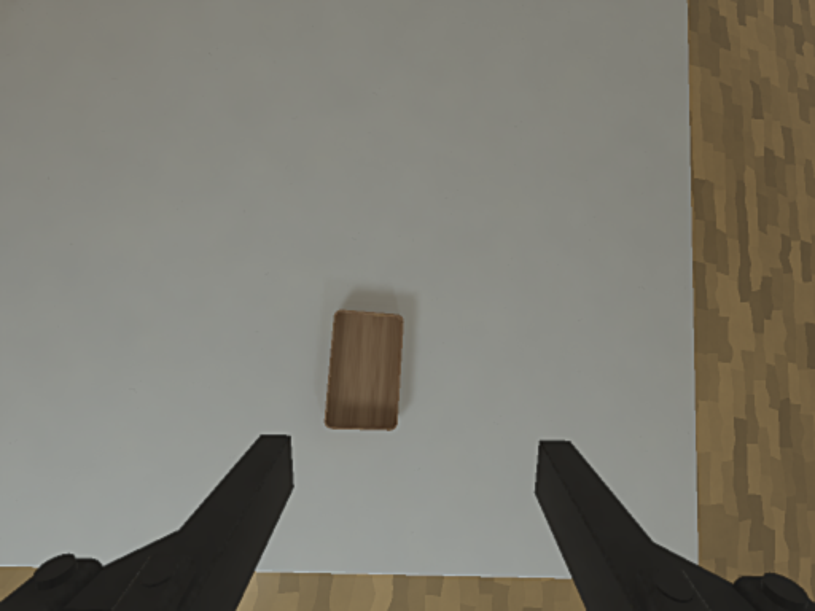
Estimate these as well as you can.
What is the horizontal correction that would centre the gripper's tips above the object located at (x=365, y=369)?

2.3 cm

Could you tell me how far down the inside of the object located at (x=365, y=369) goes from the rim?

1.4 cm

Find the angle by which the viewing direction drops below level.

76 degrees

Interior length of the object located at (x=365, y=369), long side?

12.0 cm

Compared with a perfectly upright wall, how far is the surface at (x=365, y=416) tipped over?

90 degrees

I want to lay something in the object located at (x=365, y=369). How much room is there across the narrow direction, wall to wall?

7.2 cm

